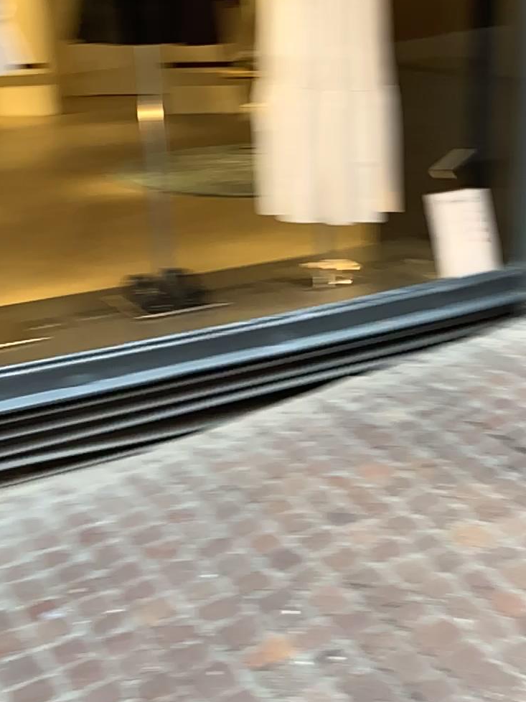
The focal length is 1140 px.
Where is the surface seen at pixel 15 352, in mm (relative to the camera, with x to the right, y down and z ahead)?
(-728, 9, 3449)

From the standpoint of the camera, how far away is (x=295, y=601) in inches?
101

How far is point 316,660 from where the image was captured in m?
2.36

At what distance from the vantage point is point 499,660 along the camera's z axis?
228 centimetres

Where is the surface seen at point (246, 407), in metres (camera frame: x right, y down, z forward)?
(-0.05, 0.18, 3.59)

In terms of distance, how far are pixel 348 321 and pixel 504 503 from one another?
1.15 m

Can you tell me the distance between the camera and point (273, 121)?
380cm

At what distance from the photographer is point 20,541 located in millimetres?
2962

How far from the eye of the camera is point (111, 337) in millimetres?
3607

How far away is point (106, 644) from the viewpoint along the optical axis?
2.50 meters

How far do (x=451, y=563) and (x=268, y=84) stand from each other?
1812 millimetres

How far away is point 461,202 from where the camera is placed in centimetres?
403

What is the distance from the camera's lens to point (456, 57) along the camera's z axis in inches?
165

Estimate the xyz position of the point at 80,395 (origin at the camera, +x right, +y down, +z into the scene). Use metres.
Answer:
(-0.53, 0.13, 3.37)
